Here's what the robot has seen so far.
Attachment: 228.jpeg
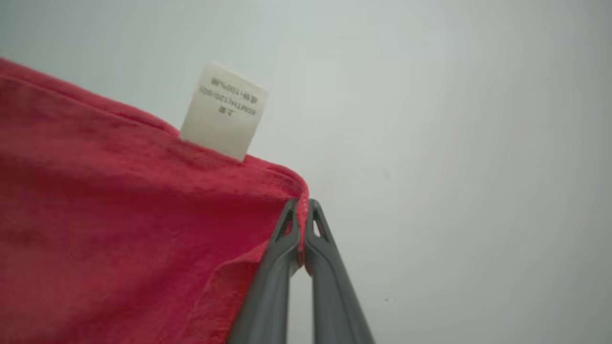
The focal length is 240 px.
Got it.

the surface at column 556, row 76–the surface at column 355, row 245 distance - 0.662 m
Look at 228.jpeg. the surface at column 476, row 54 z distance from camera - 0.628 m
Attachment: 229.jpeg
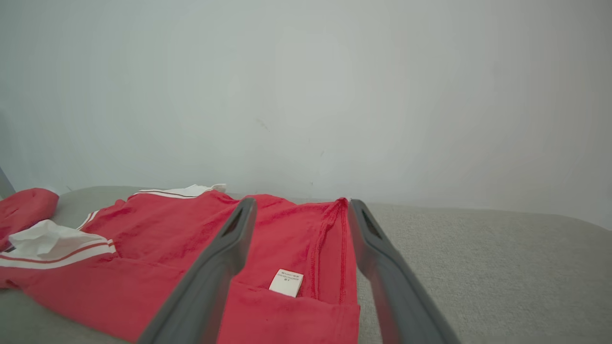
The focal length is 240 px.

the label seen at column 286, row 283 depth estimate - 0.227 m
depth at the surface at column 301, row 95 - 0.581 m
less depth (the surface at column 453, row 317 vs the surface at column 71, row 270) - The surface at column 453, row 317
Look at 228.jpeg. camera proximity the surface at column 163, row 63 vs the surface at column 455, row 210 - The surface at column 163, row 63
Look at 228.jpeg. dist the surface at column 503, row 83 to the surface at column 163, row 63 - 0.861 m
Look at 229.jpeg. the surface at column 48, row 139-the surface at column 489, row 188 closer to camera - The surface at column 489, row 188
